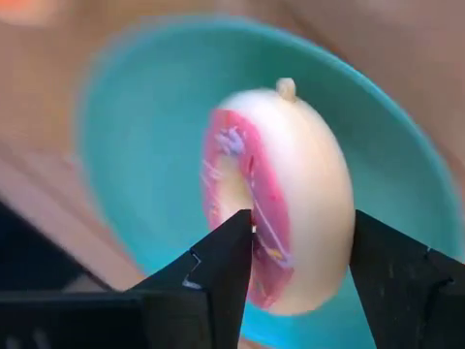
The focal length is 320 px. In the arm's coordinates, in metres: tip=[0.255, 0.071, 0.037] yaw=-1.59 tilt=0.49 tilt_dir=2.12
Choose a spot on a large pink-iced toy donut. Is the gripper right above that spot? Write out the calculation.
Large pink-iced toy donut: at (278, 198)
Going straight down, the gripper lands at: (305, 226)
Gap right in the picture ≈ -0.005 m
Gap up in the picture ≈ 0.021 m
Picture right, in the arm's axes = (cos(yaw), sin(yaw)) = (cos(-1.59), sin(-1.59)) = (-0.019, -1.000)
Picture up, in the arm's axes = (-sin(yaw), cos(yaw)) = (1.000, -0.019)
Move = gap right * picture right + gap up * picture up = -0.005 * (-0.019, -1.000) + 0.021 * (1.000, -0.019) = (0.021, 0.005) m
Goal = tip + move = (0.255, 0.071) + (0.021, 0.005) = (0.276, 0.076) m
Length of the move = sqrt(0.021^2 + 0.005^2) = 0.022 m
Lined up (within 0.02 m)? 0.022 >= 0.02, so no
